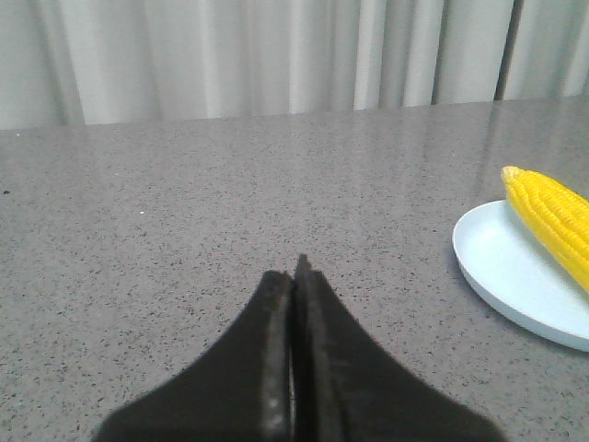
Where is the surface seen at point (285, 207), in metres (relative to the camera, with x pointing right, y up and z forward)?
(-0.010, -0.007, 0.464)

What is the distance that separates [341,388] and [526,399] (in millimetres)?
253

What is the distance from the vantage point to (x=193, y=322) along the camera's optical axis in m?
0.323

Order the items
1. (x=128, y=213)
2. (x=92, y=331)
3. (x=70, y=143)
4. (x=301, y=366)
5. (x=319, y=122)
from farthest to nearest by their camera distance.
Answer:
1. (x=319, y=122)
2. (x=70, y=143)
3. (x=128, y=213)
4. (x=92, y=331)
5. (x=301, y=366)

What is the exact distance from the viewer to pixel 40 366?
0.291 metres

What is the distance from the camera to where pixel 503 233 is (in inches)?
16.16

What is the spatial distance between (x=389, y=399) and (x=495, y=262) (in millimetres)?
345

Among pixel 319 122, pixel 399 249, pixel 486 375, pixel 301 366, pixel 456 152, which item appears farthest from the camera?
pixel 319 122

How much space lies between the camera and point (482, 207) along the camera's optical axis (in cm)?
41.8

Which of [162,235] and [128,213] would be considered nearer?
[162,235]

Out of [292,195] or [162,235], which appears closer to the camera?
[162,235]

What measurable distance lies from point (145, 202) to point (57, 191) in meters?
0.108

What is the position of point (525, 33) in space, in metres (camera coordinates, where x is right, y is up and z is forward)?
(0.370, 0.269, 0.734)

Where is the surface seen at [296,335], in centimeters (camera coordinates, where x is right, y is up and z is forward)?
(0.0, -3.2, 10.6)

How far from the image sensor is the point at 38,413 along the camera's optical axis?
261 millimetres

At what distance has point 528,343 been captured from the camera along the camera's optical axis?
0.992 feet

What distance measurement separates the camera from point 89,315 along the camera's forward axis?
330 mm

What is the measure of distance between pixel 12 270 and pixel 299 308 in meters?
0.361

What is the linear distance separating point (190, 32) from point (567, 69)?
0.630m

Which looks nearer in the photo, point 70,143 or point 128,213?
point 128,213

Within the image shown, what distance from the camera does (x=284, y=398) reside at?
0.221 ft

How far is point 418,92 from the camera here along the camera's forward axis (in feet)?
2.449

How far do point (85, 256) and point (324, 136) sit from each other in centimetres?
36.0
